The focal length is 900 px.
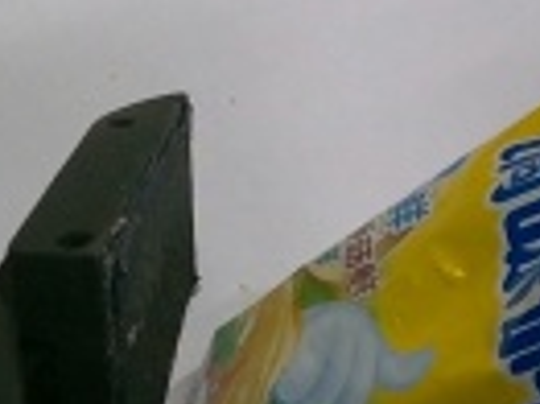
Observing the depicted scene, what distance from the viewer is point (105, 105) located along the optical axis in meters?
0.268

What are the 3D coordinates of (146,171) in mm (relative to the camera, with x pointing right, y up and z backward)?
(-12, 3, -91)

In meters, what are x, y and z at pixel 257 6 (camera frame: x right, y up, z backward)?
(-0.004, 0.069, -0.312)

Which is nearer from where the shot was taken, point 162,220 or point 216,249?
point 162,220

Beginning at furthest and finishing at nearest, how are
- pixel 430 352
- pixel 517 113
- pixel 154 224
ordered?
pixel 517 113
pixel 430 352
pixel 154 224

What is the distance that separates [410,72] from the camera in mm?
332

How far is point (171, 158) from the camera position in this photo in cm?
10.1

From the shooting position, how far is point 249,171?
281 mm

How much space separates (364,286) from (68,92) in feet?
0.433

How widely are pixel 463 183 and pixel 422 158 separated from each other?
0.507ft

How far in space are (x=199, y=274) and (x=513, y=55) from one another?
0.179m

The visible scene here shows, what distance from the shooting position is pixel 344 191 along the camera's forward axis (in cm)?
29.4

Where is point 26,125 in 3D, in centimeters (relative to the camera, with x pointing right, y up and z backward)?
(-6.8, 2.2, -25.4)

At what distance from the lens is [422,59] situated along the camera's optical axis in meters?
0.338

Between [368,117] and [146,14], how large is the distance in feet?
0.277

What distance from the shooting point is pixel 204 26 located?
0.297 meters

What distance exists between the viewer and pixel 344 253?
7.09 inches

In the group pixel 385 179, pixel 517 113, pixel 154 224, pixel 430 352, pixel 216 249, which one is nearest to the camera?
pixel 154 224

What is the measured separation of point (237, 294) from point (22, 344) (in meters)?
0.185

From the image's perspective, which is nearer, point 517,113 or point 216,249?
point 216,249

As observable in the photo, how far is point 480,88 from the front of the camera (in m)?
0.345

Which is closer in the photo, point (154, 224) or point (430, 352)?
point (154, 224)

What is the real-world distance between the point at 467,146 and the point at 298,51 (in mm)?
73
